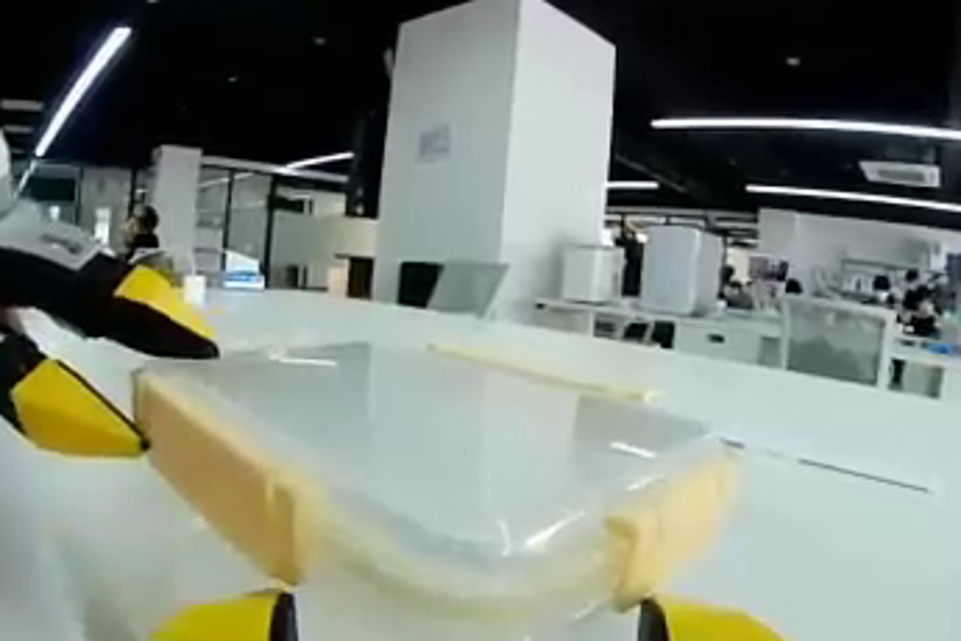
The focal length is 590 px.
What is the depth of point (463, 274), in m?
2.04
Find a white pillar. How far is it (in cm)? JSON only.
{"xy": [497, 157], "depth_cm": 306.6}
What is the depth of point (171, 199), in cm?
563.1
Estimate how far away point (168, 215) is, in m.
5.66
